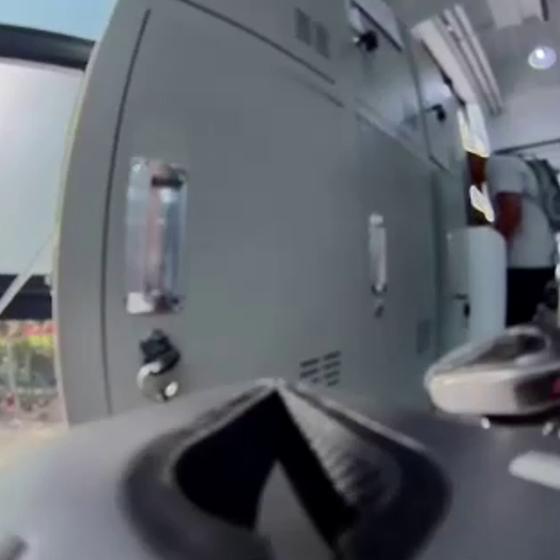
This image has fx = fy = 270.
- Does a 2.1 cm opening suffice to grasp the handle across its width? Reply YES or NO.
- NO
- The lock at (159, 359) to the handle at (154, 236), how far in cm?
- Straight line: 8.3 cm.
- The lock or the handle, farther from camera?
- I think the handle.
